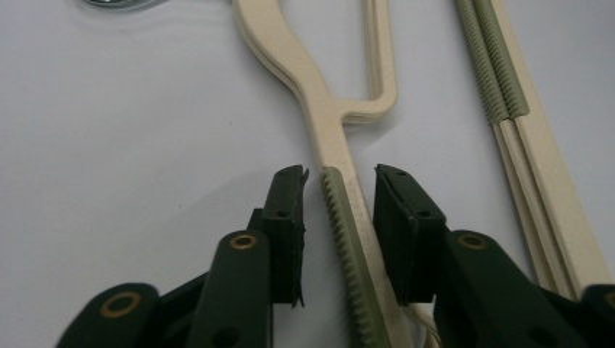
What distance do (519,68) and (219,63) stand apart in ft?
0.445

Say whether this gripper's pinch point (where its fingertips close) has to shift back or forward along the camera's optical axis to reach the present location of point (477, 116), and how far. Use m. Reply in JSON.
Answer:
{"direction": "forward", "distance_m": 0.023}

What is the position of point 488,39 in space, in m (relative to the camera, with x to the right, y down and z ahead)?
(0.084, -0.062, 0.145)

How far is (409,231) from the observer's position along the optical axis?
7.1 centimetres

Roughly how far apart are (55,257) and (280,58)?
0.106 metres

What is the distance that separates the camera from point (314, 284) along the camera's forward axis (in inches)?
4.04

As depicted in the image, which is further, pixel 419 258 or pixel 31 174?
pixel 31 174

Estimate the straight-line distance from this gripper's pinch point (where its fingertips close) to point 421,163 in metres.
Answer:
0.039

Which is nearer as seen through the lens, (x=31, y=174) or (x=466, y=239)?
(x=466, y=239)

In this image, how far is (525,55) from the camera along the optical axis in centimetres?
15.6

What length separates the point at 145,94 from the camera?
5.11 inches

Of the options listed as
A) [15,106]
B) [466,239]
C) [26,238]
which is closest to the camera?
[466,239]

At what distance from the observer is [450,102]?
0.458 ft

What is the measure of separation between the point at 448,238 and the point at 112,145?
0.391 ft

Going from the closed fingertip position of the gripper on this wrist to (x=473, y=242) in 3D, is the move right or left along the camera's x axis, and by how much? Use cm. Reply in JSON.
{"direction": "right", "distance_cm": 2.7}

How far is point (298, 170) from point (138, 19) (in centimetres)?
11.8

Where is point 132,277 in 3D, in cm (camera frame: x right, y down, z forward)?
(-5.6, 3.3, 10.0)

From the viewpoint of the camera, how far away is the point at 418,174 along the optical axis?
0.404ft

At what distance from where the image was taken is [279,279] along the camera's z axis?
0.246ft

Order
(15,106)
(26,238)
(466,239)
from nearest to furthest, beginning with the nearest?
(466,239) → (26,238) → (15,106)

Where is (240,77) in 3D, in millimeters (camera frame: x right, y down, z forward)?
(-30, -42, 137)

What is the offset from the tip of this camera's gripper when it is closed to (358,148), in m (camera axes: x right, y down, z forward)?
(0.011, -0.018, 0.013)

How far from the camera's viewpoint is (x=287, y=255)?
0.073 metres

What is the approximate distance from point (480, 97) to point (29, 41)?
202 millimetres

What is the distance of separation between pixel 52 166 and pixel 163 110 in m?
0.043

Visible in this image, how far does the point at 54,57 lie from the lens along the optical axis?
0.441 feet

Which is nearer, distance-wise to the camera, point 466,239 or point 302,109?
point 466,239
